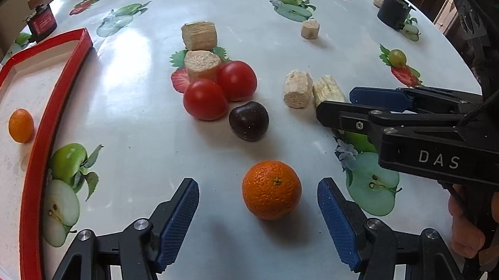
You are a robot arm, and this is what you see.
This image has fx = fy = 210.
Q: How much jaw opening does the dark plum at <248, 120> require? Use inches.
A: 1.1
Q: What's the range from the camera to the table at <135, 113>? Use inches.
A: 6.4
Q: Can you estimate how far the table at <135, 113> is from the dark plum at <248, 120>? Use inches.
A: 3.9
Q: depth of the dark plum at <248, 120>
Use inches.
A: 5.8
